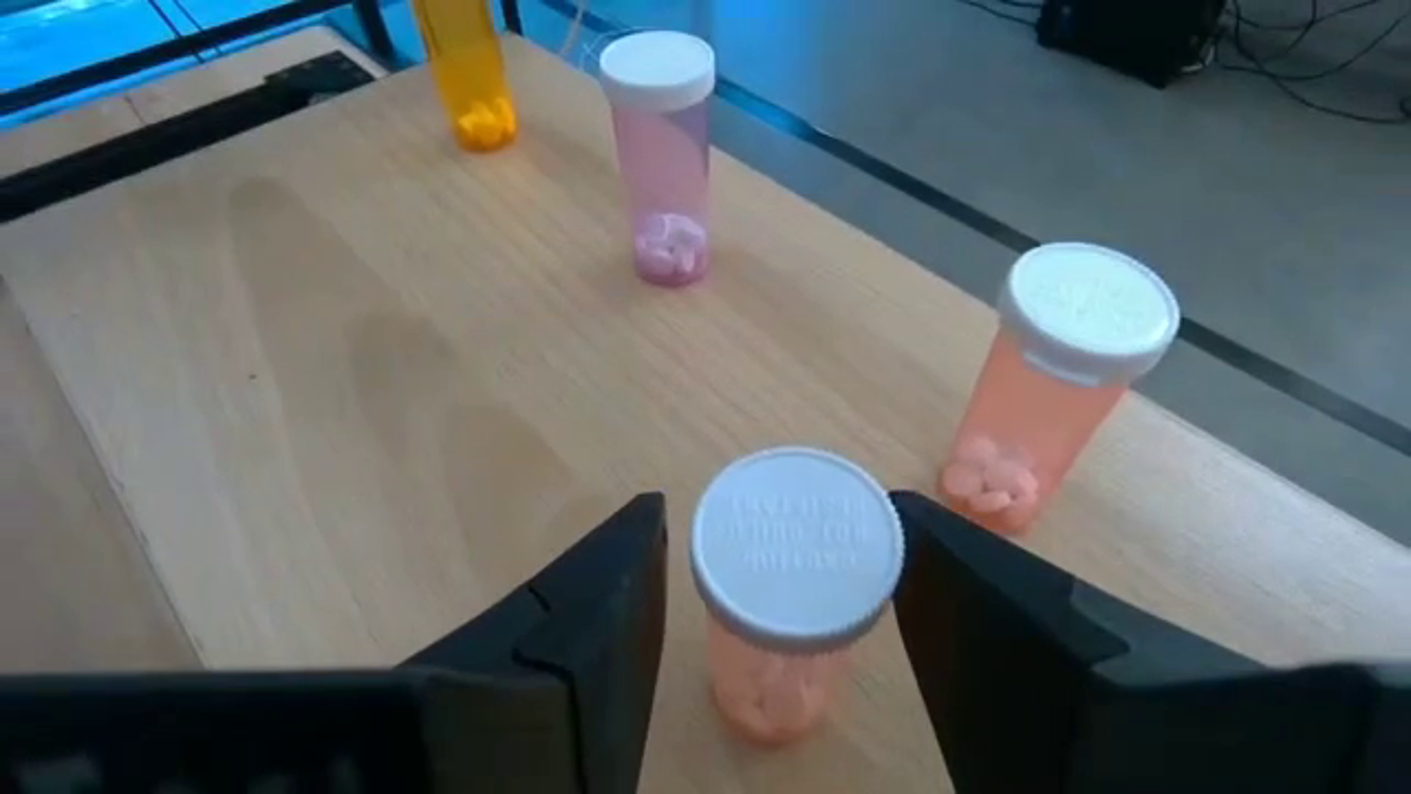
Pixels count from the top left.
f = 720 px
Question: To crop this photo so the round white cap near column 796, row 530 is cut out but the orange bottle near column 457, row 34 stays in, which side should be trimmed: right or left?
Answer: right

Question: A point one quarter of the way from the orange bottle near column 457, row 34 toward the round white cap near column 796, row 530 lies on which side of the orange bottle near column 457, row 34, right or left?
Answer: right

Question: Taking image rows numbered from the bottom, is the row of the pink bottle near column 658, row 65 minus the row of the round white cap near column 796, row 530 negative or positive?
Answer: positive

